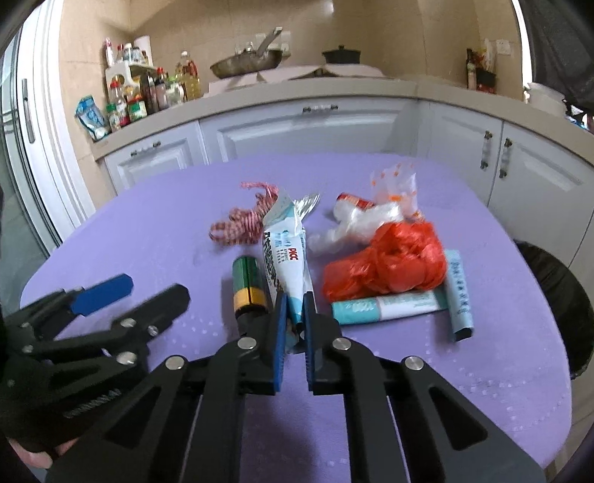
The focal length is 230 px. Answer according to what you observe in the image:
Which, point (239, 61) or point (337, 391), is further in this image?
point (239, 61)

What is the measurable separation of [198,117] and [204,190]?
1.314ft

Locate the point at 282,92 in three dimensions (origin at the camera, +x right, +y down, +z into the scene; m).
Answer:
(-0.044, -0.458, 0.609)

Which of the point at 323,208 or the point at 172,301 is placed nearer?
the point at 172,301

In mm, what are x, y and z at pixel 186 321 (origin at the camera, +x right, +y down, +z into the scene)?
(-87, 63, 161)

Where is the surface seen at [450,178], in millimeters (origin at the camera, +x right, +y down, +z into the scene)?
(259, -106, 320)

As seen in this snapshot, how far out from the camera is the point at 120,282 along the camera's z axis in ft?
0.462

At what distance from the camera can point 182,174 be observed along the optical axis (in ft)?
1.596

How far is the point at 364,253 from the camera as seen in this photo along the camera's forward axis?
0.519 feet

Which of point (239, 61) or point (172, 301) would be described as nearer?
point (172, 301)

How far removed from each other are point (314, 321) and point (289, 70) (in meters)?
0.846

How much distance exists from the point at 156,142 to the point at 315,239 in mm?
698

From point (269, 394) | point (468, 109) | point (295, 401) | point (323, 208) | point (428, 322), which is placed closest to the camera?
point (269, 394)

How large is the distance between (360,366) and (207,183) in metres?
0.411

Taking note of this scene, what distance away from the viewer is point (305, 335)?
0.293ft

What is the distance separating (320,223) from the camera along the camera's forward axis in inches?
9.74

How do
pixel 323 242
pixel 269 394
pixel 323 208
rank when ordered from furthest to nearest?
pixel 323 208, pixel 323 242, pixel 269 394

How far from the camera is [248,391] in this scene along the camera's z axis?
0.064m

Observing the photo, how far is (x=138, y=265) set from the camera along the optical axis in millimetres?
226

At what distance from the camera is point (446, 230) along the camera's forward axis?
0.212 meters

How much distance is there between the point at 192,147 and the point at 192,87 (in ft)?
1.321

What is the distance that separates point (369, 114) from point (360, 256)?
74.8cm

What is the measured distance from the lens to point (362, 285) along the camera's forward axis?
0.483 ft
